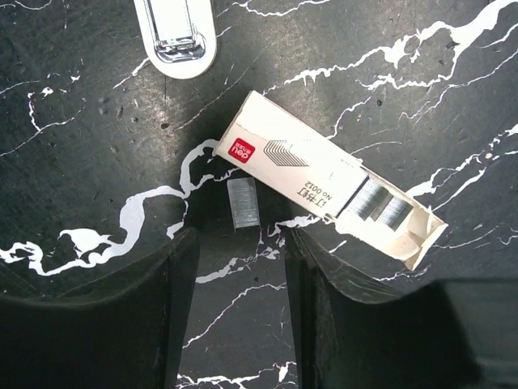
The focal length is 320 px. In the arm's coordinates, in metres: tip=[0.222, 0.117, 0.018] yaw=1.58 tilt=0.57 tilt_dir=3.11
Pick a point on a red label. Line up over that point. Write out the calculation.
Red label: pixel (241, 150)
Where the gripper would land: (242, 226)
Offset right in the picture ~ 0.000 m
Offset up in the picture ~ 0.041 m
Picture right, in the arm's axes = (cos(yaw), sin(yaw)) = (cos(1.58), sin(1.58)) = (-0.009, 1.000)
Picture up, in the arm's axes = (-sin(yaw), cos(yaw)) = (-1.000, -0.009)
Move = offset right * picture right + offset up * picture up = 0.000 * (-0.009, 1.000) + 0.041 * (-1.000, -0.009) = (-0.041, 0.000) m
New position = tip + move = (0.222, 0.117) + (-0.041, 0.000) = (0.181, 0.117) m
Distance to move = sqrt((-0.041)**2 + 0.000**2) = 0.041 m
Lined up to begin with (within 0.02 m)? 0.041 >= 0.02, so no
